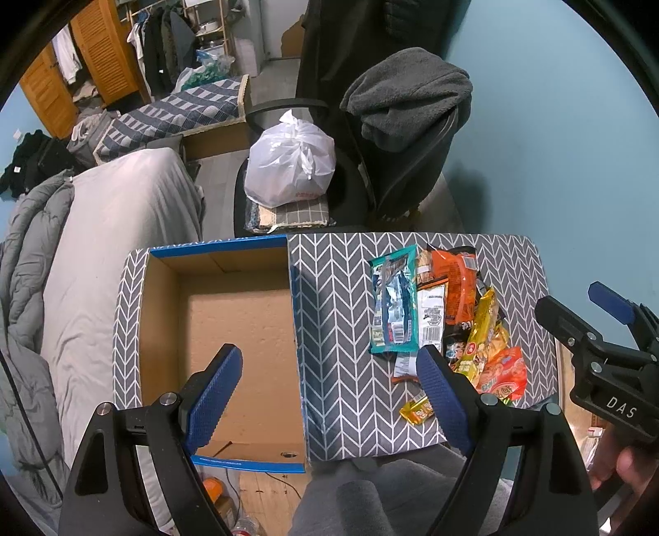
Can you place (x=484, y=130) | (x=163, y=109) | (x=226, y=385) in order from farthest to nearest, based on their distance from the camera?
(x=163, y=109)
(x=484, y=130)
(x=226, y=385)

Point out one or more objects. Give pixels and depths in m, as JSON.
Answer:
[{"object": "tied white plastic bag", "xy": [289, 160], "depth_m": 0.573}, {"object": "teal packet", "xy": [393, 305], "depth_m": 0.342}]

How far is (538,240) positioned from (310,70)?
0.954m

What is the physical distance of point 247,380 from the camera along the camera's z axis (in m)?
0.350

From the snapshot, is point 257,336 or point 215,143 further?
point 215,143

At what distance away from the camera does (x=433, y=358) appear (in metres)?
0.099

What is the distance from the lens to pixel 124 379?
322 millimetres

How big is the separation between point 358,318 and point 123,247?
2.689ft

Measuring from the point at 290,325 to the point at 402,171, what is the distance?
34.5 cm

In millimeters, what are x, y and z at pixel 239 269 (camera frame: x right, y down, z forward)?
(-143, -16, 392)

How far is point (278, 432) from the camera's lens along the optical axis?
0.325m

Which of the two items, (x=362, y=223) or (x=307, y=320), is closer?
(x=307, y=320)

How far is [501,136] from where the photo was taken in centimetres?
48.7

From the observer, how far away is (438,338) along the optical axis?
0.313 m

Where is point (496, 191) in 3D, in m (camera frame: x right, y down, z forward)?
(0.482, -0.250, 0.573)

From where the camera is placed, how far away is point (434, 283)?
345 millimetres

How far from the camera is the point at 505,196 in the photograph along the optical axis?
0.540 m

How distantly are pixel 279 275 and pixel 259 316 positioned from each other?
0.075m
